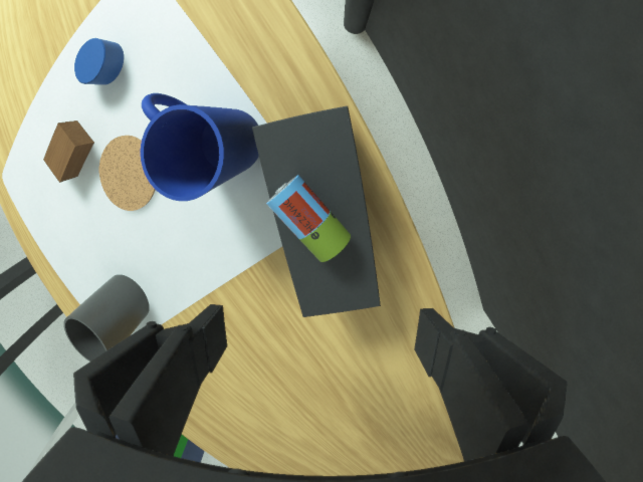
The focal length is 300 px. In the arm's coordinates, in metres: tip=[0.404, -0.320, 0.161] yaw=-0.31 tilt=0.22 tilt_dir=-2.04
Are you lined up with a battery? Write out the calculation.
Battery: pixel (309, 219)
Where the gripper would land: (326, 263)
Gap right in the picture ~ -0.009 m
Gap up in the picture ~ 0.041 m
Picture right, in the arm's axes = (cos(yaw), sin(yaw)) = (cos(-0.31), sin(-0.31)) = (0.952, -0.305)
Picture up, in the arm's axes = (-sin(yaw), cos(yaw)) = (0.305, 0.952)
Move = gap right * picture right + gap up * picture up = -0.009 * (0.952, -0.305) + 0.041 * (0.305, 0.952) = (0.004, 0.042) m
Target = tip + move = (0.404, -0.320) + (0.004, 0.042) = (0.408, -0.278) m
Distance to move = sqrt(0.004**2 + 0.042**2) = 0.042 m
Lined up (within 0.02 m)? 0.042 >= 0.02, so no
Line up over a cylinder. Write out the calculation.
Cylinder: pixel (98, 61)
Where the gripper would land: (326, 263)
Gap right in the picture ~ -0.234 m
Gap up in the picture ~ 0.183 m
Picture right, in the arm's axes = (cos(yaw), sin(yaw)) = (cos(-0.31), sin(-0.31)) = (0.952, -0.305)
Picture up, in the arm's axes = (-sin(yaw), cos(yaw)) = (0.305, 0.952)
Move = gap right * picture right + gap up * picture up = -0.234 * (0.952, -0.305) + 0.183 * (0.305, 0.952) = (-0.167, 0.246) m
Target = tip + move = (0.404, -0.320) + (-0.167, 0.246) = (0.237, -0.074) m
Distance to move = sqrt((-0.167)**2 + 0.246**2) = 0.297 m
Lined up already (within 0.02 m)? 0.297 >= 0.02, so no
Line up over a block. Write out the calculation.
Block: pixel (67, 150)
Where the gripper would land: (326, 263)
Gap right in the picture ~ -0.295 m
Gap up in the picture ~ 0.095 m
Picture right, in the arm's axes = (cos(yaw), sin(yaw)) = (cos(-0.31), sin(-0.31)) = (0.952, -0.305)
Picture up, in the arm's axes = (-sin(yaw), cos(yaw)) = (0.305, 0.952)
Move = gap right * picture right + gap up * picture up = -0.295 * (0.952, -0.305) + 0.095 * (0.305, 0.952) = (-0.252, 0.180) m
Target = tip + move = (0.404, -0.320) + (-0.252, 0.180) = (0.152, -0.140) m
Distance to move = sqrt((-0.252)**2 + 0.180**2) = 0.310 m
Lined up already (within 0.02 m)? 0.310 >= 0.02, so no
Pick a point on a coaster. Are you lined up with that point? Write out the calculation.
Coaster: pixel (125, 174)
Where the gripper would land: (326, 263)
Gap right in the picture ~ -0.231 m
Gap up in the picture ~ 0.054 m
Picture right, in the arm's axes = (cos(yaw), sin(yaw)) = (cos(-0.31), sin(-0.31)) = (0.952, -0.305)
Picture up, in the arm's axes = (-sin(yaw), cos(yaw)) = (0.305, 0.952)
Move = gap right * picture right + gap up * picture up = -0.231 * (0.952, -0.305) + 0.054 * (0.305, 0.952) = (-0.203, 0.122) m
Target = tip + move = (0.404, -0.320) + (-0.203, 0.122) = (0.201, -0.198) m
Distance to move = sqrt((-0.203)**2 + 0.122**2) = 0.237 m
Lined up (within 0.02 m)? 0.237 >= 0.02, so no
